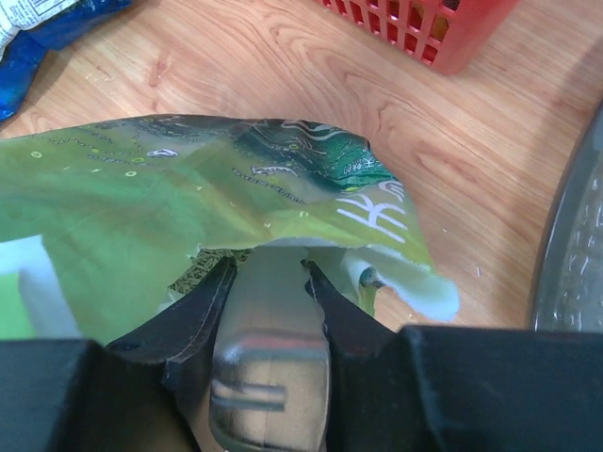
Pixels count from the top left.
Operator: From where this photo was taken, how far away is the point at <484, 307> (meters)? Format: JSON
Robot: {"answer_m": 0.308}
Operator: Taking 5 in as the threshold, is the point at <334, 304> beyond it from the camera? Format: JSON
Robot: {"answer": false}
